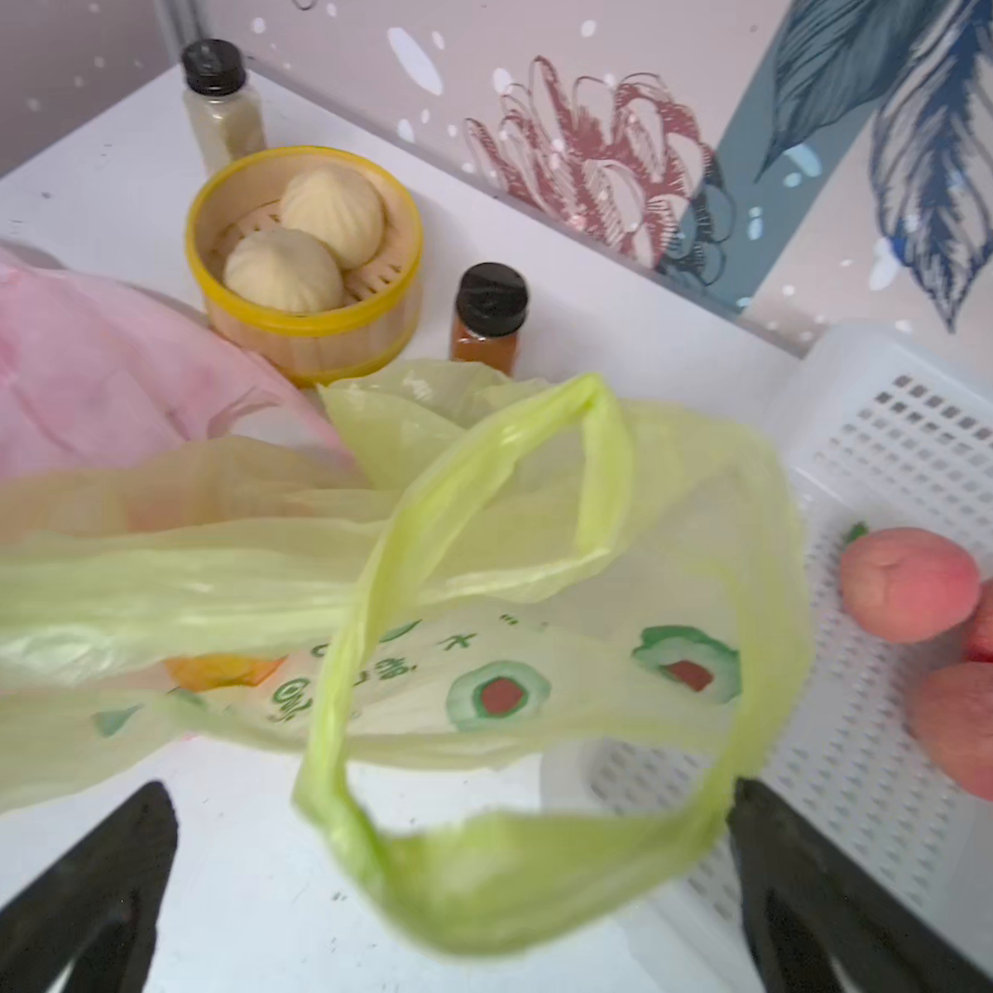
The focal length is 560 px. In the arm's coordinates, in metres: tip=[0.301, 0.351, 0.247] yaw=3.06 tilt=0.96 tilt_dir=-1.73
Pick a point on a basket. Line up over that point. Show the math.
Basket: at (939, 446)
Spot straight below the gripper: (445, 809)
Gap right in the picture ~ 0.326 m
Gap up in the picture ~ 0.191 m
Picture right, in the arm's axes = (cos(yaw), sin(yaw)) = (cos(3.06), sin(3.06)) = (-0.997, 0.082)
Picture up, in the arm's axes = (-sin(yaw), cos(yaw)) = (-0.082, -0.997)
Move = gap right * picture right + gap up * picture up = 0.326 * (-0.997, 0.082) + 0.191 * (-0.082, -0.997) = (-0.341, -0.164) m
Target = tip + move = (0.301, 0.351) + (-0.341, -0.164) = (-0.040, 0.187) m
Distance to move = sqrt((-0.341)**2 + (-0.164)**2) = 0.378 m
Lined up to begin with (within 0.02 m)? 0.378 >= 0.02, so no
